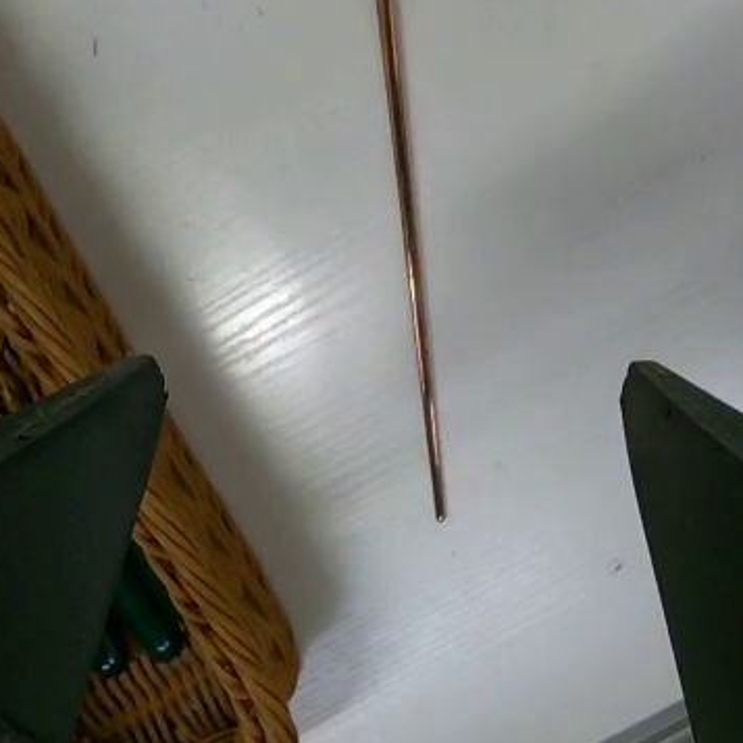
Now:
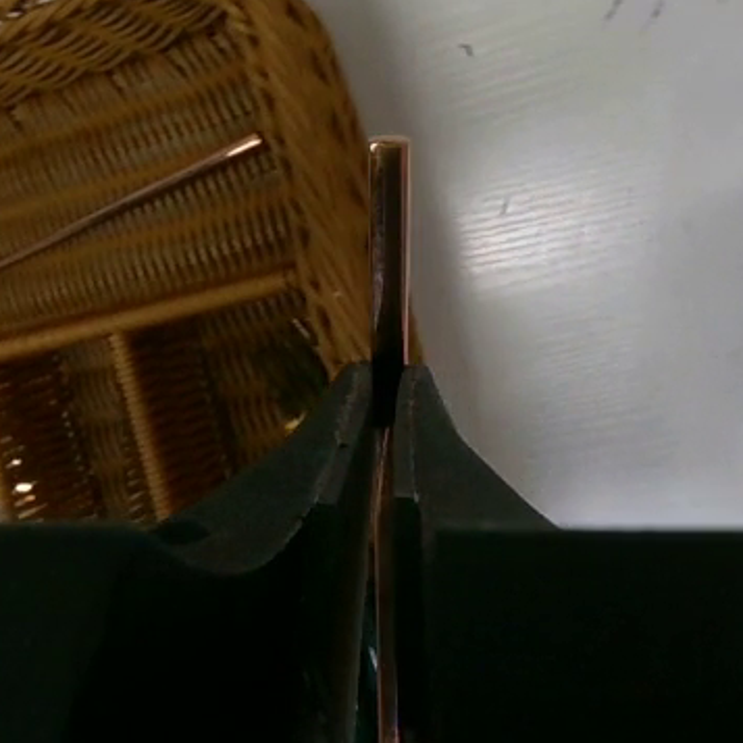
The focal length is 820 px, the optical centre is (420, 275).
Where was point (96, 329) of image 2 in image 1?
out of view
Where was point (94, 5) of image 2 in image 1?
out of view
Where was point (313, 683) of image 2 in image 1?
on the gripper
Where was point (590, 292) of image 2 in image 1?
[194, 100]
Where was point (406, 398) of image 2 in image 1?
on the gripper
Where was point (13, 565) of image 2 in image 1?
on the gripper
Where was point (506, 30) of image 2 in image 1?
out of view
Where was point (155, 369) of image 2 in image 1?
out of view
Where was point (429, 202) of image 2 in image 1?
[23, 66]
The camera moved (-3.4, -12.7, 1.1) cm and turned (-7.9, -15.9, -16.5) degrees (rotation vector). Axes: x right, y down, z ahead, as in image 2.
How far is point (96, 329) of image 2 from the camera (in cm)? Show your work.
Match in image 1: out of view, so can't triangulate
Estimated depth ≈ 31.4 cm
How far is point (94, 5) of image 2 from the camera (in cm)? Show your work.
Match in image 1: out of view, so can't triangulate
Estimated depth ≈ 29.8 cm
